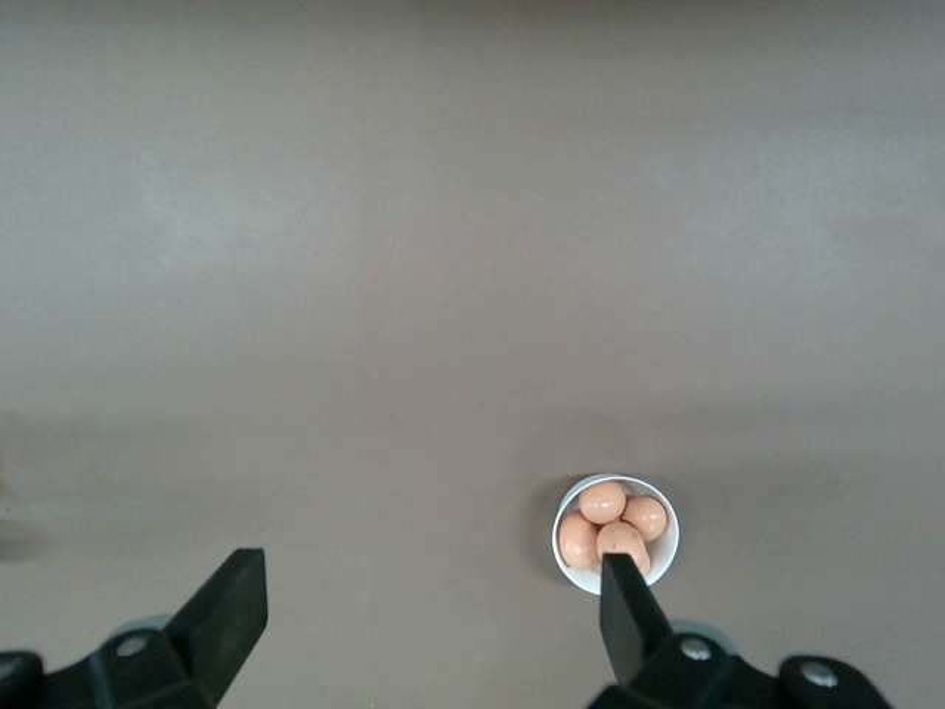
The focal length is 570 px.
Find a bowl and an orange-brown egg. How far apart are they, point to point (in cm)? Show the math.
Bowl: pixel (665, 547), depth ≈ 54.5 cm
Orange-brown egg: pixel (576, 532), depth ≈ 53.5 cm
Offset across the image ≈ 8.8 cm
Depth offset = 54.5 − 53.5 = 1.0 cm
Distance = √(offset across the image² + depth offset²) = √(8.8² + 1.0²) = 8.9 cm
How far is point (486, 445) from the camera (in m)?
0.567
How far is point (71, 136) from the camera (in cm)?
53.2
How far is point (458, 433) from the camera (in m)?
0.566
